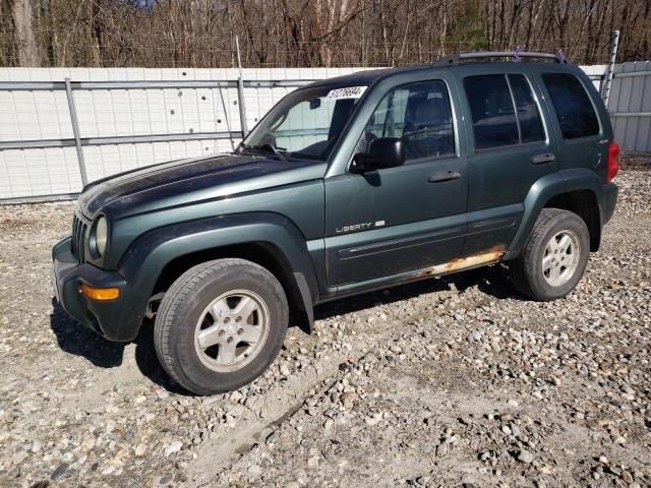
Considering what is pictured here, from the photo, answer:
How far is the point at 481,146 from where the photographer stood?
12.1 ft

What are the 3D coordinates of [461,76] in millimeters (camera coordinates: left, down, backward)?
(-1008, -1242, -3697)

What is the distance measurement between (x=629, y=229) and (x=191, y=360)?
6.11 metres

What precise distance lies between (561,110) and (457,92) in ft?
3.61

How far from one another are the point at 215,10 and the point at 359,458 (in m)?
15.1

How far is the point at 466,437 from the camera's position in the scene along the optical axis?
2.66m

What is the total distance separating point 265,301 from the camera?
3.13 m

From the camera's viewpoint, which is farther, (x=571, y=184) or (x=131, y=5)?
(x=131, y=5)

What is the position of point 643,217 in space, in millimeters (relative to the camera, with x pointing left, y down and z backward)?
(-4577, -388, -7172)

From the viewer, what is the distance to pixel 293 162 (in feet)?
11.0

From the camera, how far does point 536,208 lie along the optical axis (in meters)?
3.99

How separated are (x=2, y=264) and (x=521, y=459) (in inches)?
230

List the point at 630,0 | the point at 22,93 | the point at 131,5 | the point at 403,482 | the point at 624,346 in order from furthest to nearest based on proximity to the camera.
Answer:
1. the point at 630,0
2. the point at 131,5
3. the point at 22,93
4. the point at 624,346
5. the point at 403,482

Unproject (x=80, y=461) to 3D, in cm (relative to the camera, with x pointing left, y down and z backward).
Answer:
(127, 113, -259)

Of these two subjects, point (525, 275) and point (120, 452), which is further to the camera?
point (525, 275)

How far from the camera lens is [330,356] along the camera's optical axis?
3586mm

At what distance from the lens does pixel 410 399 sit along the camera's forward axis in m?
3.04

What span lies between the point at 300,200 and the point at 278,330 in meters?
0.85

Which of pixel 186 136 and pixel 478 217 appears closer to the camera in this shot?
pixel 478 217

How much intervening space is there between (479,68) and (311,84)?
4.36 feet

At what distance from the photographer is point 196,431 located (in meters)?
2.82

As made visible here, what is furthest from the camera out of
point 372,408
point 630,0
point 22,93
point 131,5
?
point 630,0

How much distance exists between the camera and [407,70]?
3.58 metres
